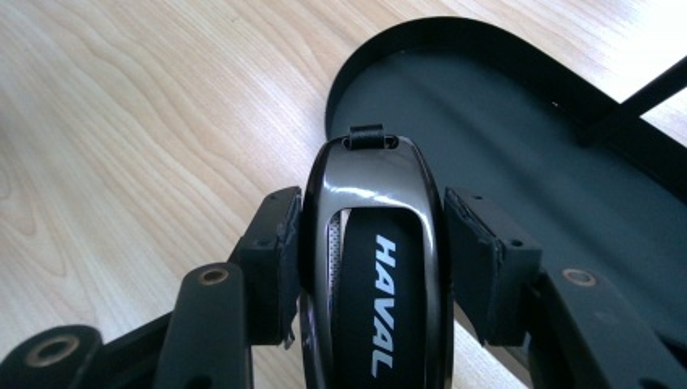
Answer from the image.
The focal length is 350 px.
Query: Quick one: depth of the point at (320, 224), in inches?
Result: 3.5in
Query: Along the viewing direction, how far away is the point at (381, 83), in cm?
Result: 25.7cm
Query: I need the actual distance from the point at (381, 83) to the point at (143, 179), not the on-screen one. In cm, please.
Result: 18.2cm
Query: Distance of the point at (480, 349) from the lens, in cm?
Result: 20.4cm
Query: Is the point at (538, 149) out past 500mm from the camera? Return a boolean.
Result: false
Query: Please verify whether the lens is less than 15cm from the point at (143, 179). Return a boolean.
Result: false
